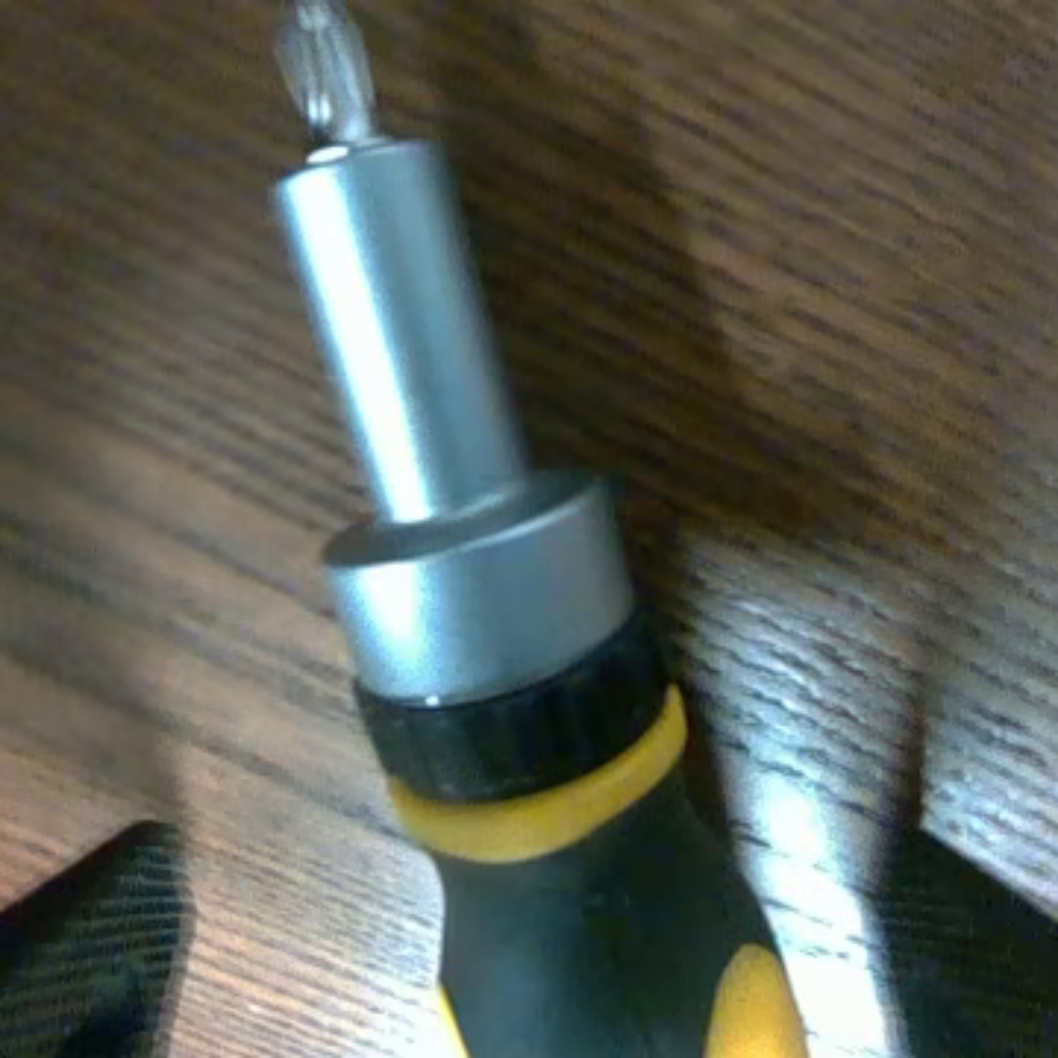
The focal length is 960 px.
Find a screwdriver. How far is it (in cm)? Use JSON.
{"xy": [609, 944], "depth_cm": 6.9}
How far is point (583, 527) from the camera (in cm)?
6.6
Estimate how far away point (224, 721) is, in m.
0.096
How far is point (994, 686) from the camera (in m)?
0.089
